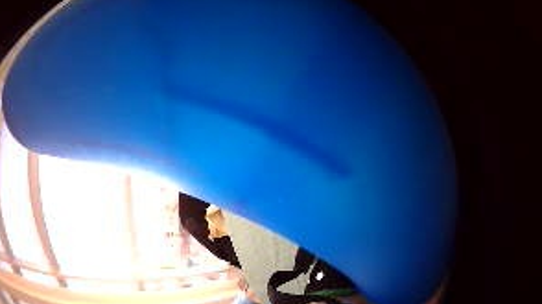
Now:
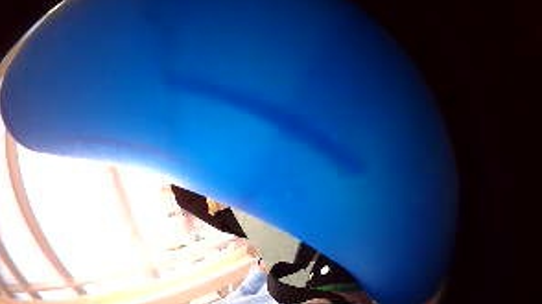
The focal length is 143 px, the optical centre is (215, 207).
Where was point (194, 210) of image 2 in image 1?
[194, 232]
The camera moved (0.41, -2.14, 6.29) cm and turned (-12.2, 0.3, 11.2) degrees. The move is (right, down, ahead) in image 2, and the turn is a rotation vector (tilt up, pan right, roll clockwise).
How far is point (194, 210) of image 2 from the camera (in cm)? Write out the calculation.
Match in image 1: (194, 232)
Lens distortion: small
Without the rotation = (194, 232) rotated by (12.2, -0.3, -11.2) degrees = (196, 205)
Disparity in y = 205 - 210 = -5 px, too small to triangulate
Depth ≈ 74.5 cm
